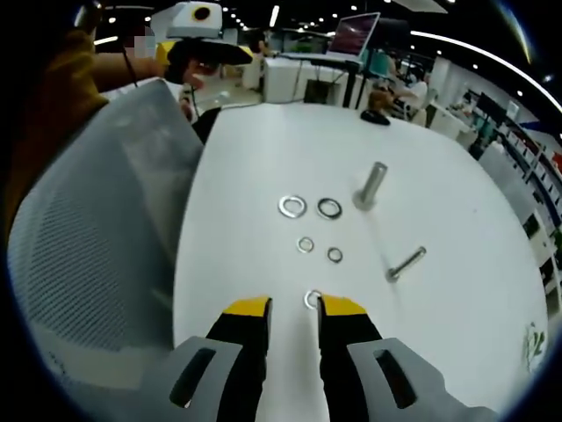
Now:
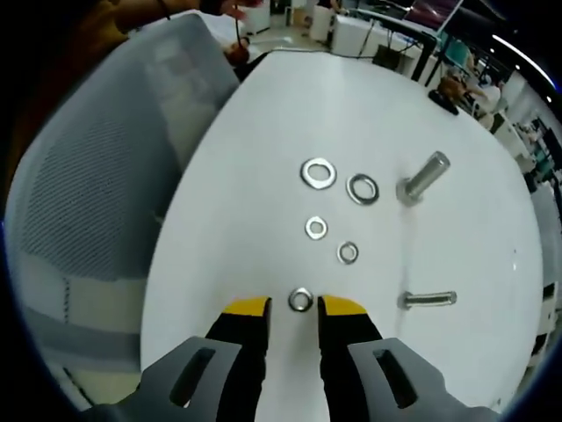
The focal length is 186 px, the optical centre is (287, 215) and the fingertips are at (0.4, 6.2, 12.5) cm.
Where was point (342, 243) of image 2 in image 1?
[327, 250]
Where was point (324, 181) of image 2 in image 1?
[298, 211]
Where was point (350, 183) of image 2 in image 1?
[318, 206]
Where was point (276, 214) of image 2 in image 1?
[270, 243]
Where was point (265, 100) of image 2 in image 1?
[231, 157]
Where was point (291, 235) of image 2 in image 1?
[287, 254]
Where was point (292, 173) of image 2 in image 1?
[272, 211]
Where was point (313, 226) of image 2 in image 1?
[302, 244]
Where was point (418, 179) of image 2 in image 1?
[368, 188]
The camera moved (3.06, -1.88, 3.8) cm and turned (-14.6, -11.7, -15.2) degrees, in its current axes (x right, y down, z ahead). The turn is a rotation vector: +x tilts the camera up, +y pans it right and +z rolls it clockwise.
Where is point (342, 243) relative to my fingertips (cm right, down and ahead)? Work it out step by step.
In image 1: (327, 250)
Lens distortion: small
Without the rotation = (327, 250) rotated by (14.6, 11.7, 15.2) degrees = (362, 218)
Parallax in y = 218 − 243 = -25 px
Pixels from centre = 218 − 215 = 3 px
Depth = (focal length × move down − pixels from centre × move ahead) / parallax = (186 × (-1.88) − 3 × 3.8) / (-25) = (-349.68 − 11.4) / (-25) = -361.08 / (-25) = 14.4 cm
Right of the camera ≈ 4.4 cm
Down from the camera ≈ 2.3 cm
From the fingertips = (right, down, depth) − fingertips = (4.4, 2.3, 14.4) − (0.4, 6.2, 12.5) = (4.0, -3.9, 1.9) cm
Is that point where the fingertips would close? no
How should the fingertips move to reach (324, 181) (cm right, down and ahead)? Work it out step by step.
In image 1: (298, 211)
Lens distortion: small
Without the rotation = (298, 211) rotated by (14.6, 11.7, 15.2) degrees = (345, 170)
Parallax in x = 345 − 324 = 21 px
Pixels from centre = 345 − 287 = 58 px
Depth = (focal length × move right − pixels from centre × move ahead) / parallax = (186 × 3.06 − 58 × 3.8) / 21 = (569.16 − 220.4) / 21 = 348.76 / 21 = 16.6 cm
Right of the camera = (x − centre x) × depth / focal length = (324 − 287) × 16.6 / 186 = 3.3 cm
Down from the camera = (y − centre y) × depth / focal length = (181 − 215) × 16.6 / 186 = -3.0 cm
From the fingertips = (right, down, depth) − fingertips = (3.3, -3.0, 16.6) − (0.4, 6.2, 12.5) = (2.9, -9.2, 4.1) cm
Is that point where the fingertips would close? no
